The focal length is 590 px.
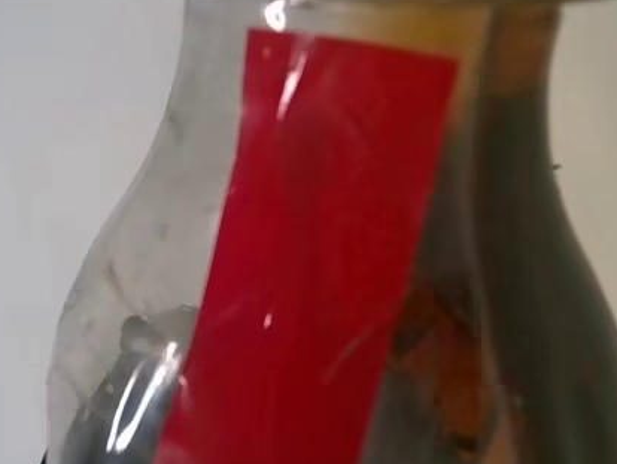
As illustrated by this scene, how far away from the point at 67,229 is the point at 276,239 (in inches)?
5.67

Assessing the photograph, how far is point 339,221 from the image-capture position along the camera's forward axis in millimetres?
135

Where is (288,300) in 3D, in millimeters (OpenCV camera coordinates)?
(-3, 11, 97)

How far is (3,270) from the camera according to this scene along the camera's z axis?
0.767ft

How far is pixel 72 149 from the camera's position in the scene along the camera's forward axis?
233 mm

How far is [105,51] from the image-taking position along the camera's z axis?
0.231m

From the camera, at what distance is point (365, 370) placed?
0.079 metres

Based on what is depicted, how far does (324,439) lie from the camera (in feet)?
0.204

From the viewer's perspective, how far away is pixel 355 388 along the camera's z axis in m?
0.073

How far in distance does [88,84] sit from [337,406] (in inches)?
8.03

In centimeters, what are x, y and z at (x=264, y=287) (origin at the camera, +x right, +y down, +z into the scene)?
(-0.8, 1.0, 10.4)

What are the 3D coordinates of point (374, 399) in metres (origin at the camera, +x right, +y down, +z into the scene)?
(0.008, 0.020, 0.072)

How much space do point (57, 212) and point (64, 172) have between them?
17 mm

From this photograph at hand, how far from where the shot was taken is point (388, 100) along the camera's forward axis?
0.159 m

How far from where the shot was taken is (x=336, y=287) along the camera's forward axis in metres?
0.108

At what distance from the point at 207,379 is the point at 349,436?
0.017 m
